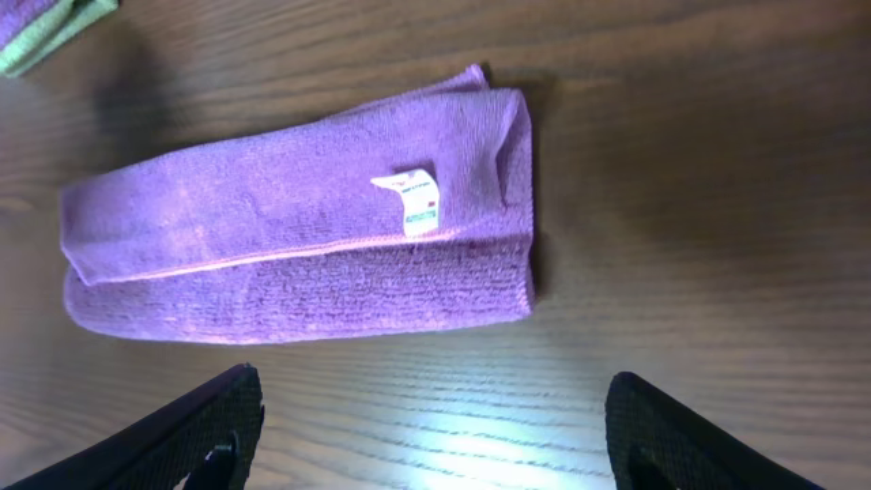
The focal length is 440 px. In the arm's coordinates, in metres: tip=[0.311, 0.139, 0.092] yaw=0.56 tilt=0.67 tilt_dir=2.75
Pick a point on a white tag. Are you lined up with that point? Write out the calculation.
White tag: at (415, 185)
Going straight down, the gripper lands at: (532, 348)
Offset right in the picture ≈ -0.044 m
Offset up in the picture ≈ 0.069 m
Picture right, in the arm's axes = (cos(yaw), sin(yaw)) = (cos(0.56), sin(0.56)) = (0.847, 0.531)
Picture up, in the arm's axes = (-sin(yaw), cos(yaw)) = (-0.531, 0.847)
Move = offset right · picture right + offset up · picture up = -0.044 · (0.847, 0.531) + 0.069 · (-0.531, 0.847) = (-0.074, 0.035) m
Goal = tip + move = (0.311, 0.139) + (-0.074, 0.035) = (0.237, 0.174) m
Length of the move = √((-0.074)² + 0.035²) = 0.082 m
Lined up (within 0.02 m)? 0.082 ≥ 0.02, so no
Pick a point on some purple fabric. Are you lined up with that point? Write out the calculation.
Purple fabric: at (237, 244)
Going straight down, the gripper lands at: (532, 348)
Offset right in the picture ≈ -0.149 m
Offset up in the picture ≈ 0.047 m
Picture right, in the arm's axes = (cos(yaw), sin(yaw)) = (cos(0.56), sin(0.56)) = (0.847, 0.531)
Picture up, in the arm's axes = (-sin(yaw), cos(yaw)) = (-0.531, 0.847)
Move = offset right · picture right + offset up · picture up = -0.149 · (0.847, 0.531) + 0.047 · (-0.531, 0.847) = (-0.151, -0.039) m
Goal = tip + move = (0.311, 0.139) + (-0.151, -0.039) = (0.160, 0.100) m
Length of the move = √((-0.151)² + (-0.039)²) = 0.156 m
Lined up (within 0.02 m)? 0.156 ≥ 0.02, so no
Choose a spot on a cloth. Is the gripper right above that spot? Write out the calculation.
Cloth: at (41, 22)
Going straight down, the gripper lands at: (532, 348)
Offset right in the picture ≈ -0.363 m
Offset up in the picture ≈ 0.224 m
Picture right, in the arm's axes = (cos(yaw), sin(yaw)) = (cos(0.56), sin(0.56)) = (0.847, 0.531)
Picture up, in the arm's axes = (-sin(yaw), cos(yaw)) = (-0.531, 0.847)
Move = offset right · picture right + offset up · picture up = -0.363 · (0.847, 0.531) + 0.224 · (-0.531, 0.847) = (-0.426, -0.003) m
Goal = tip + move = (0.311, 0.139) + (-0.426, -0.003) = (-0.115, 0.136) m
Length of the move = √((-0.426)² + (-0.003)²) = 0.426 m
Lined up (within 0.02 m)? 0.426 ≥ 0.02, so no
